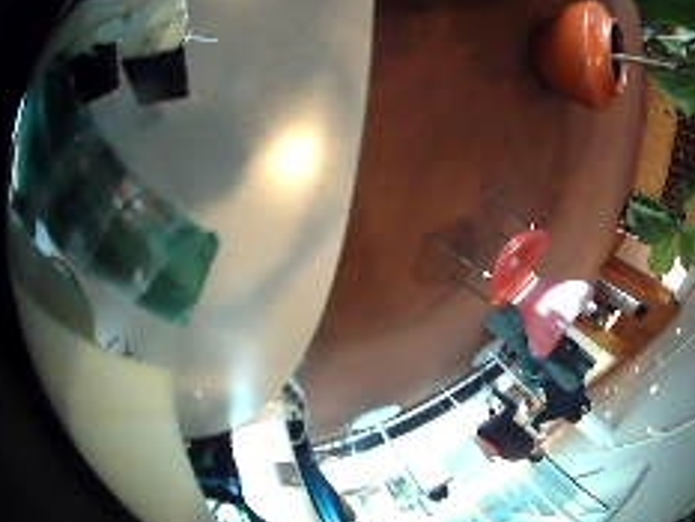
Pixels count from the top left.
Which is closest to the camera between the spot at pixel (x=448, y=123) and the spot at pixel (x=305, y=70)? spot at pixel (x=305, y=70)
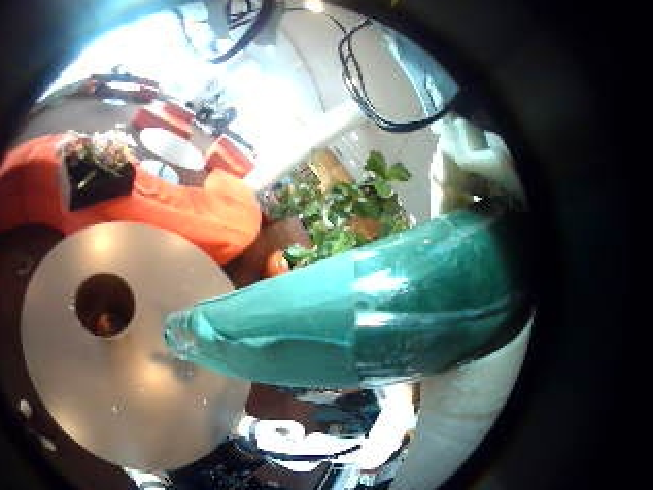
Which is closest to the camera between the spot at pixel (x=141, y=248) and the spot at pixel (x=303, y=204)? spot at pixel (x=141, y=248)
